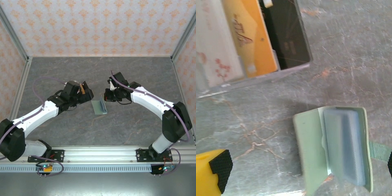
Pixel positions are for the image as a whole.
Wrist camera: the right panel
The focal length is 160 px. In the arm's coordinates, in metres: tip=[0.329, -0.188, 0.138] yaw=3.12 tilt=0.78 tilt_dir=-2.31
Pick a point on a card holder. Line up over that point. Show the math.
Card holder: at (312, 155)
Where the gripper would land: (255, 135)
Gap right in the image ≈ 0.074 m
Gap up in the image ≈ -0.030 m
Image right, in the arm's axes = (cos(yaw), sin(yaw)) = (cos(3.12), sin(3.12)) = (-1.000, 0.022)
Image up, in the arm's axes = (-sin(yaw), cos(yaw)) = (-0.022, -1.000)
Move = gap right × image right + gap up × image up = 0.074 × (-1.000, 0.022) + (-0.030) × (-0.022, -1.000) = (-0.073, 0.032) m
Target = tip + move = (0.329, -0.188) + (-0.073, 0.032) = (0.256, -0.156) m
Distance to move = √((-0.073)² + 0.032²) = 0.080 m
Lined up before moving (within 0.02 m)? 0.080 ≥ 0.02, so no
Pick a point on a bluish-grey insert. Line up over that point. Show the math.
Bluish-grey insert: at (349, 147)
Where the gripper would land: (255, 135)
Gap right in the image ≈ 0.098 m
Gap up in the image ≈ -0.015 m
Image right, in the arm's axes = (cos(yaw), sin(yaw)) = (cos(3.12), sin(3.12)) = (-1.000, 0.022)
Image up, in the arm's axes = (-sin(yaw), cos(yaw)) = (-0.022, -1.000)
Move = gap right × image right + gap up × image up = 0.098 × (-1.000, 0.022) + (-0.015) × (-0.022, -1.000) = (-0.098, 0.017) m
Target = tip + move = (0.329, -0.188) + (-0.098, 0.017) = (0.231, -0.171) m
Distance to move = √((-0.098)² + 0.017²) = 0.099 m
Lined up before moving (within 0.02 m)? 0.099 ≥ 0.02, so no
